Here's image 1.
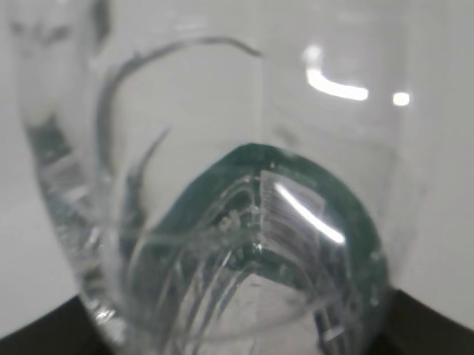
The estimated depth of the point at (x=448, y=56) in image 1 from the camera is 32.5 cm.
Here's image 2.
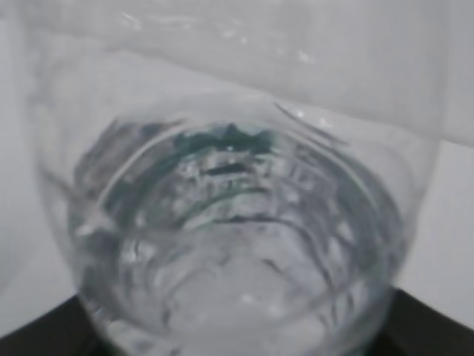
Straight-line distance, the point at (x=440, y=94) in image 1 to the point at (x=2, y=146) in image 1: 34.5 cm.
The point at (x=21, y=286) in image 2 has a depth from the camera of 24.3 cm.
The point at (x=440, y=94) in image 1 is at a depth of 31.8 cm.
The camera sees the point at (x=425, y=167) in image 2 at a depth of 42.7 cm.
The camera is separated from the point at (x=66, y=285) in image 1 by 33.1 cm.
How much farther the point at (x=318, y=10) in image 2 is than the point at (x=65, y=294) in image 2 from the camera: 18.6 cm.
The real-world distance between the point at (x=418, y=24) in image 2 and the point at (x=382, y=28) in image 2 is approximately 4.1 cm.
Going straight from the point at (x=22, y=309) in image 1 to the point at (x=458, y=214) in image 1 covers 34.7 cm.
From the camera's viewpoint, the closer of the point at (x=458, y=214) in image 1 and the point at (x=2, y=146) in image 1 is the point at (x=2, y=146) in image 1.
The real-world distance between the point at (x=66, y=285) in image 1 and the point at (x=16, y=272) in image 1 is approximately 6.6 cm.
